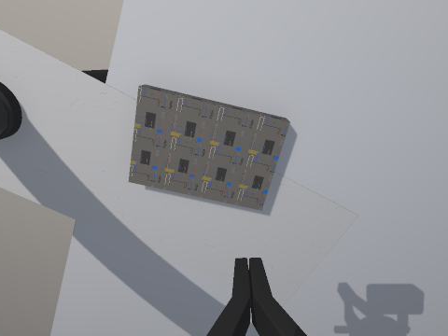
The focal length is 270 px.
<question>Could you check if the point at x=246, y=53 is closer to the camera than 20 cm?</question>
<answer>No.</answer>
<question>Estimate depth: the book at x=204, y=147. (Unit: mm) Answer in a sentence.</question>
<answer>The range from the camera to the book at x=204, y=147 is 377 mm.</answer>
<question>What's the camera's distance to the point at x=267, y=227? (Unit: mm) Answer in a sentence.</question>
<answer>The point at x=267, y=227 appears at a camera distance of 454 mm.</answer>
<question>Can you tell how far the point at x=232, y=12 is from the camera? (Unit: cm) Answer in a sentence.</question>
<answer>In this image, the depth of the point at x=232, y=12 is roughly 34 cm.</answer>
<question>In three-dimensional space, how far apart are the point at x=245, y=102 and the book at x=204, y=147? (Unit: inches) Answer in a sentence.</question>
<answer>Between the point at x=245, y=102 and the book at x=204, y=147, the distance is 3 in.</answer>
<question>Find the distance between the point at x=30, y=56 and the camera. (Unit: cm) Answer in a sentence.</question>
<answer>The estimated depth of the point at x=30, y=56 from the camera is 37 cm.</answer>
